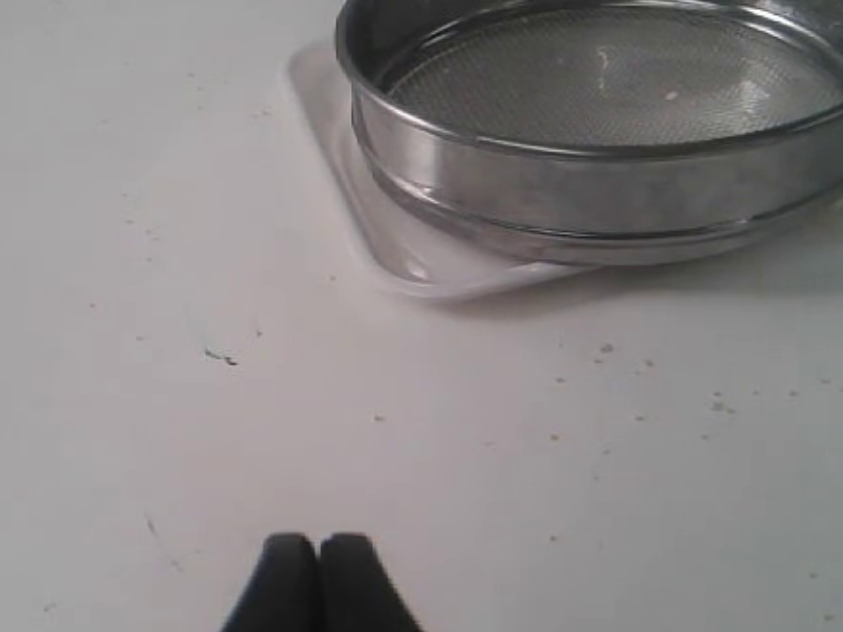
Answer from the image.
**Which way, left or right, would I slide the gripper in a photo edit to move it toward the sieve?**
Right

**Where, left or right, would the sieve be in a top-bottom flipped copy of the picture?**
Right

